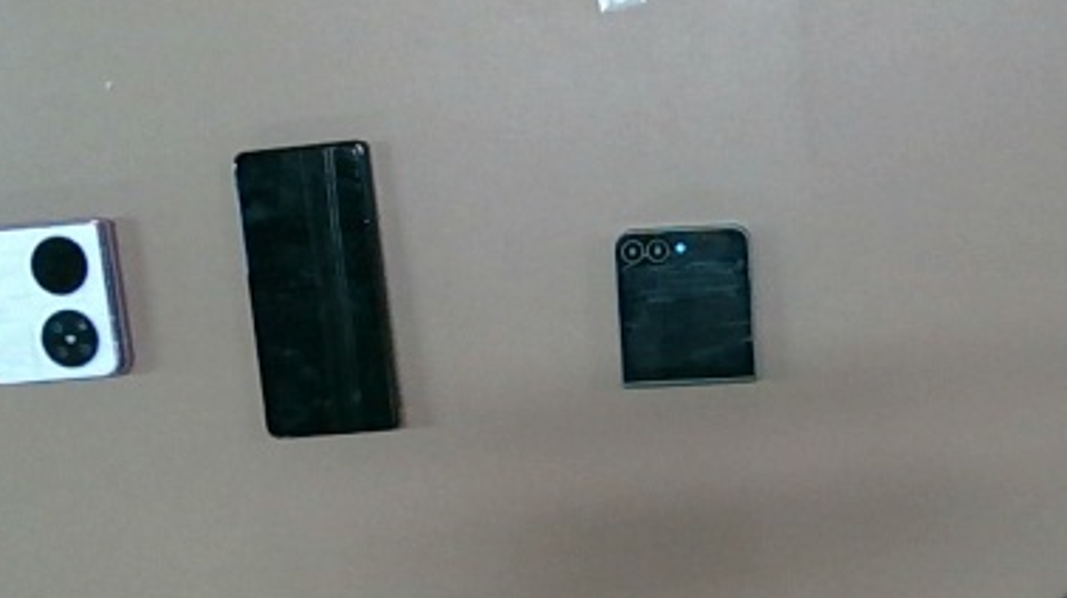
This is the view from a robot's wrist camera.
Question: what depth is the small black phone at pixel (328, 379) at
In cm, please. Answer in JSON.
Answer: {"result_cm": 59.0}

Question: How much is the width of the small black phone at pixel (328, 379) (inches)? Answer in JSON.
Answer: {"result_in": 2.9}

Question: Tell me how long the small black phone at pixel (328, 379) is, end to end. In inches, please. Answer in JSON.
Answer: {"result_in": 6.1}

